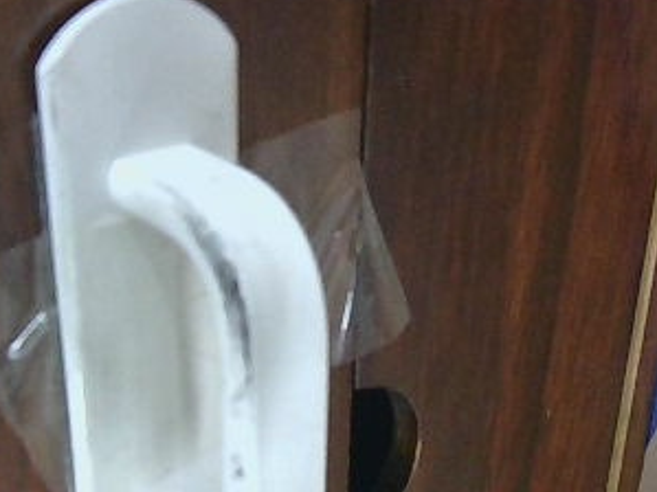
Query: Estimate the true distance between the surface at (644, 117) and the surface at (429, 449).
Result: 0.090 m
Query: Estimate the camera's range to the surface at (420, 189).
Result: 0.190 m
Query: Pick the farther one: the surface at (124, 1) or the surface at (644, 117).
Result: the surface at (644, 117)
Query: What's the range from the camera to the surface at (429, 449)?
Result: 0.219 m
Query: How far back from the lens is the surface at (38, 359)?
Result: 0.146 m
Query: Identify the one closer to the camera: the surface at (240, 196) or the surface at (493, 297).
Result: the surface at (240, 196)
